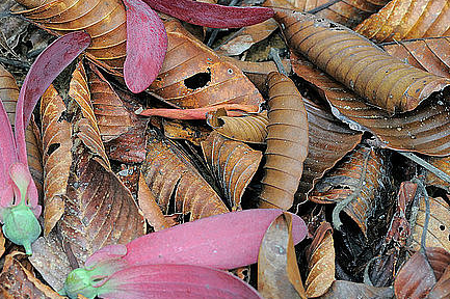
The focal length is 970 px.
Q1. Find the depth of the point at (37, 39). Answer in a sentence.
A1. The estimated depth of the point at (37, 39) from the camera is 65.2 cm.

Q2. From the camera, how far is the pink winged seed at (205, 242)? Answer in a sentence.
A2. The distance from the camera to the pink winged seed at (205, 242) is 54.1 cm.

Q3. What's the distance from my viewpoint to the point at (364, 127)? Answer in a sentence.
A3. In this image, the depth of the point at (364, 127) is roughly 60.4 cm.

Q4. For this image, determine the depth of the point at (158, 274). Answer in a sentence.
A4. From the look of it, the point at (158, 274) is 53.4 cm from the camera.

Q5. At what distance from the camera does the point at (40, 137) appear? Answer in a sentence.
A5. From the viewpoint of this photo, the point at (40, 137) is 59.6 cm away.

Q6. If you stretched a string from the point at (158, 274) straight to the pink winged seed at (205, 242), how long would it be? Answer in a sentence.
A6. The Euclidean distance from the point at (158, 274) to the pink winged seed at (205, 242) measures 3.2 cm.

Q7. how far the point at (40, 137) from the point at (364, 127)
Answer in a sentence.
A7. The real-world distance between the point at (40, 137) and the point at (364, 127) is approximately 20.1 cm.

